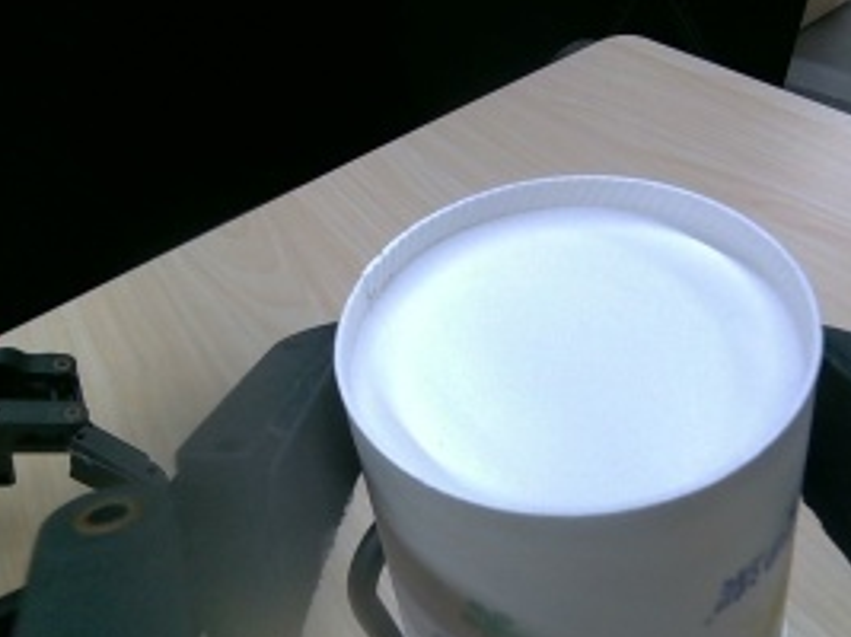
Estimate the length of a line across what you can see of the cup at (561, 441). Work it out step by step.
Real span ≈ 4.7 cm
Endpoints: (355, 441), (804, 441)
Span in pixels = 804 - 355 = 449 px
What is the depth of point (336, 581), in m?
0.27
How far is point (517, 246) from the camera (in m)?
0.09
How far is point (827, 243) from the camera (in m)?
0.36
